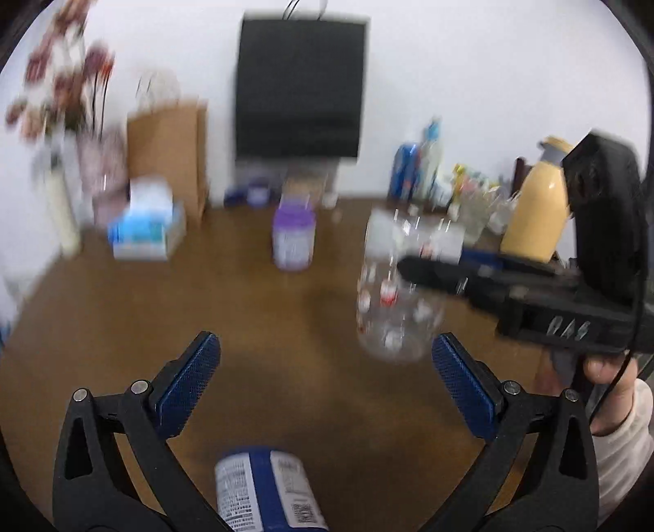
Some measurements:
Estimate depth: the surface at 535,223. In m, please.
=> 0.393 m.
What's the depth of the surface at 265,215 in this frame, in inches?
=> 21.3 in.
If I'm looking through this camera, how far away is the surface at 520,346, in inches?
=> 10.7 in.
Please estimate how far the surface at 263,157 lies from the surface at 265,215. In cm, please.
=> 13.1 cm.
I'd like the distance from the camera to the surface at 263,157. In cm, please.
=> 46.1 cm.
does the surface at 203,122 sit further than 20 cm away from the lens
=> Yep.
